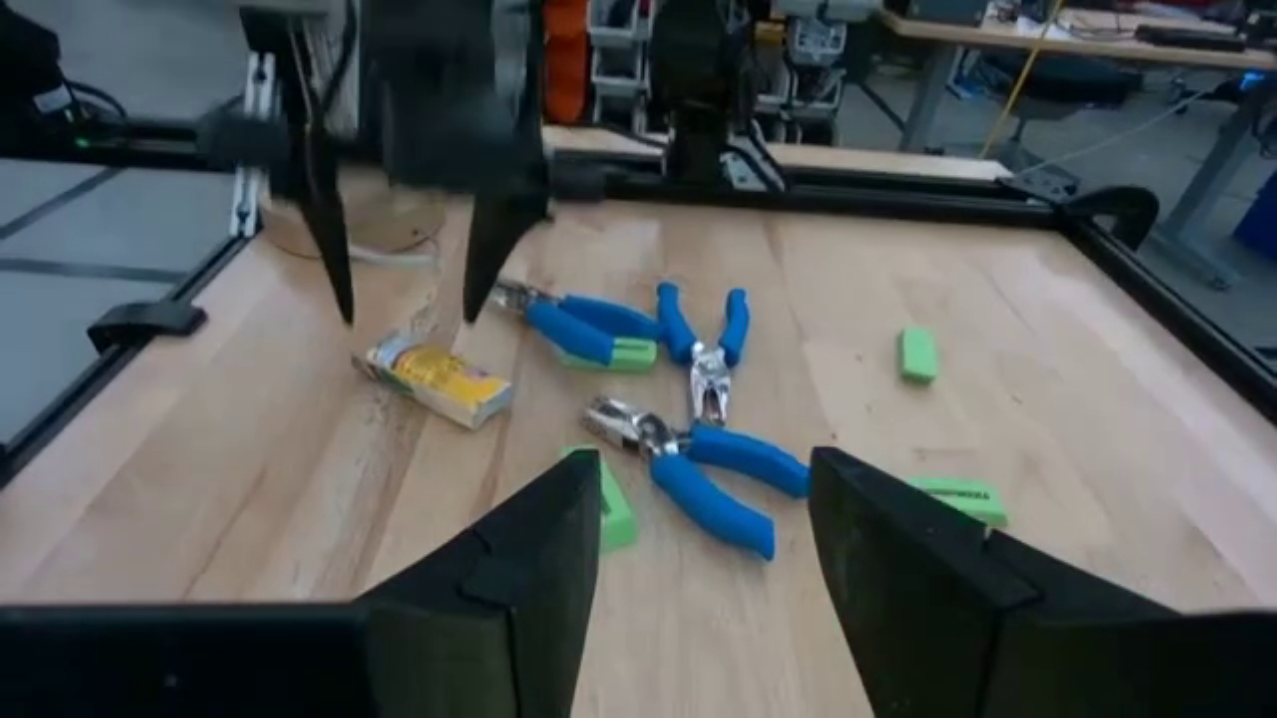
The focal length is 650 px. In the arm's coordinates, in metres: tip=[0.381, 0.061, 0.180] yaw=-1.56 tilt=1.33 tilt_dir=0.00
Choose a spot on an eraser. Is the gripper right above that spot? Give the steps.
Eraser: at (982, 495)
Going straight down, the gripper lands: below the image
Offset right in the image ≈ 0.174 m
Offset up in the image ≈ 0.159 m
Image right, in the arm's axes = (cos(yaw), sin(yaw)) = (cos(-1.56), sin(-1.56)) = (0.011, -1.000)
Image up, in the arm's axes = (-sin(yaw), cos(yaw)) = (1.000, 0.011)
Move = offset right × image right + offset up × image up = 0.174 × (0.011, -1.000) + 0.159 × (1.000, 0.011) = (0.161, -0.172) m
New position = tip + move = (0.381, 0.061) + (0.161, -0.172) = (0.542, -0.111) m
Distance to move = √(0.161² + (-0.172)²) = 0.236 m
Lined up (within 0.02 m)? 0.236 ≥ 0.02, so no
